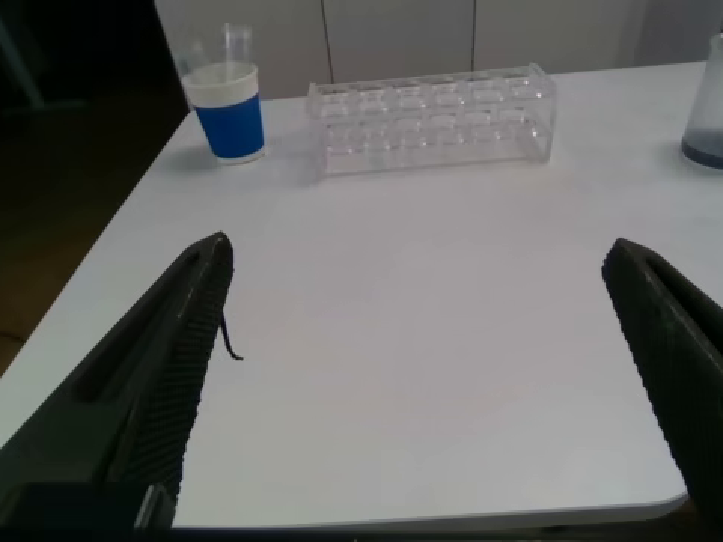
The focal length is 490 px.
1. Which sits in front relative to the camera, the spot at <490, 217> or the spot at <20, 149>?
The spot at <490, 217>.
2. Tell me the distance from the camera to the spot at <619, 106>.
56.7 cm.
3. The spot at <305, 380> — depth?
30.9 cm.
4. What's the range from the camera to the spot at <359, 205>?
45.4 cm.
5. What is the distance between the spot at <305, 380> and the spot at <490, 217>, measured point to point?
21.9 cm.
